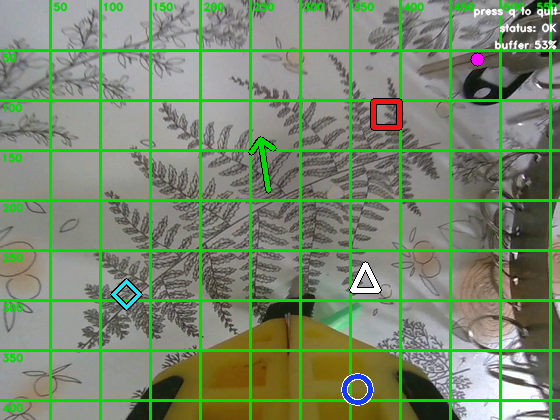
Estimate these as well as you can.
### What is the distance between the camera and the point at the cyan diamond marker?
0.120 m

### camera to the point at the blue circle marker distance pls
0.060 m

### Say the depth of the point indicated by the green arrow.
0.134 m

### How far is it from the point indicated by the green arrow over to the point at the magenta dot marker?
0.114 m

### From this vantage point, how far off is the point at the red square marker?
0.149 m

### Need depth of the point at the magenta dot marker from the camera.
0.161 m

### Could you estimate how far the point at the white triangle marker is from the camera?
0.142 m

